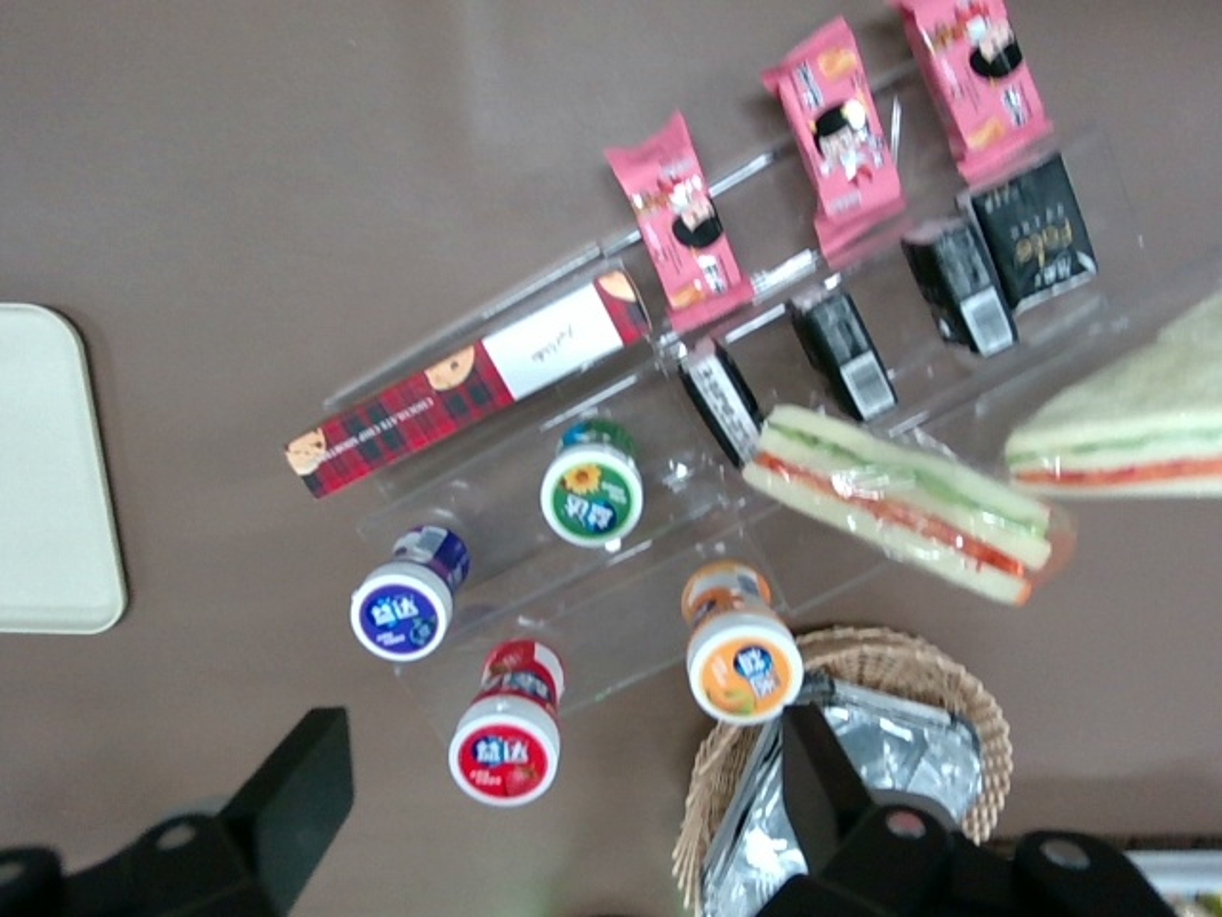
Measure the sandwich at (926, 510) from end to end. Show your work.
True size ≈ 14.7 cm
Opposite edges: (760, 441), (1049, 561)
Size in the image = √((1049 - 760)² + (561 - 441)²) = 313 px
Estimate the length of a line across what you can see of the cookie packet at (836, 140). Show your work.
True size ≈ 11.7 cm
Opposite edges: (803, 42), (867, 230)
Size in the image = √((867 - 803)² + (230 - 42)²) = 199 px
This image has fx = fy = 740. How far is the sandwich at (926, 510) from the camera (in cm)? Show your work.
Depth = focal length × true size / size in the image = 740 × 14.7 / 313 = 34.8 cm
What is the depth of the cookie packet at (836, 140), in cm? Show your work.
Depth = focal length × true size / size in the image = 740 × 11.7 / 199 = 43.5 cm
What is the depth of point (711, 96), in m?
0.497
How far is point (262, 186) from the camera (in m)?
0.516
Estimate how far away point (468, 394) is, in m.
0.438
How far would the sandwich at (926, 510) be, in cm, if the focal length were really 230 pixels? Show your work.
Depth = focal length × true size / size in the image = 230 × 14.7 / 313 = 10.8 cm
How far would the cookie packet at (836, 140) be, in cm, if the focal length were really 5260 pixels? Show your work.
Depth = focal length × true size / size in the image = 5260 × 11.7 / 199 = 309.3 cm
